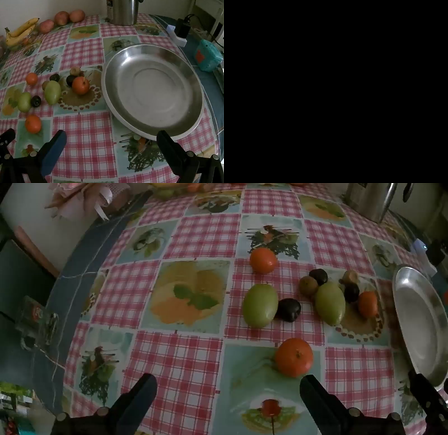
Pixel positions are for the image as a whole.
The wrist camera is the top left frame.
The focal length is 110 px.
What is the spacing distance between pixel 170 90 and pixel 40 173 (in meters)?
0.268

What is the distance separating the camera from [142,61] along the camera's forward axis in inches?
10.51

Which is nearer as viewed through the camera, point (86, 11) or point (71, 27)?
point (71, 27)

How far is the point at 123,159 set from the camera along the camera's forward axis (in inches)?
6.19

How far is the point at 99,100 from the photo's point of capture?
219 mm

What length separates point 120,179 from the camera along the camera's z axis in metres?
0.136

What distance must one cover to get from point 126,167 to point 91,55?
282mm

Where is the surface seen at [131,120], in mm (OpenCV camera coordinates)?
(34, 51, 180)

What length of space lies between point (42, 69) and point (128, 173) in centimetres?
35.1

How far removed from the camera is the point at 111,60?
228mm

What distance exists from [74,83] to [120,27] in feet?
0.985

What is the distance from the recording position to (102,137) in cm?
18.1

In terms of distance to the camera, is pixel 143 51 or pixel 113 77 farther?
pixel 143 51

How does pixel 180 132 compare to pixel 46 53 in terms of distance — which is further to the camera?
pixel 46 53

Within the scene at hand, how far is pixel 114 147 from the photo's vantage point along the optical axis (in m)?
0.170

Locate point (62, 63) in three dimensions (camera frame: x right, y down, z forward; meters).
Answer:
(-0.143, -0.084, 0.280)

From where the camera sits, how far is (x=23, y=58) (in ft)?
1.050
